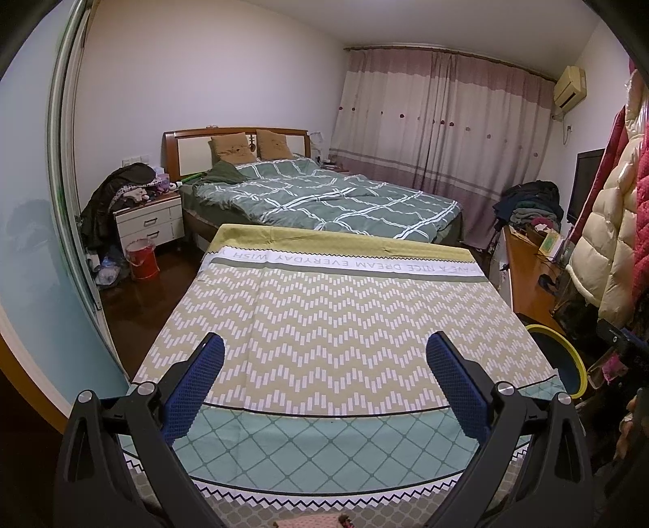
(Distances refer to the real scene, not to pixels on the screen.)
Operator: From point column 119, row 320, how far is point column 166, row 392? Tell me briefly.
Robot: Approximately 1.63 m.
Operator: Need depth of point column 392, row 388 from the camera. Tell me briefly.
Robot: That's 0.25 m.
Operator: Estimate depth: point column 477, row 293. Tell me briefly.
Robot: Close to 0.44 m.
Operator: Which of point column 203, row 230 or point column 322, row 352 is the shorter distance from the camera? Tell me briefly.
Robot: Point column 322, row 352.
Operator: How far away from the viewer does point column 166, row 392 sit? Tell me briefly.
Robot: Maybe 0.06 m.
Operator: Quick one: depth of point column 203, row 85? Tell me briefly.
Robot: Its depth is about 1.72 m.
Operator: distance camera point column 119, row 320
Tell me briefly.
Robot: I'd estimate 1.13 m.
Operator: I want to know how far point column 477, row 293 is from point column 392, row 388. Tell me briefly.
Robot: That's roughly 0.32 m.
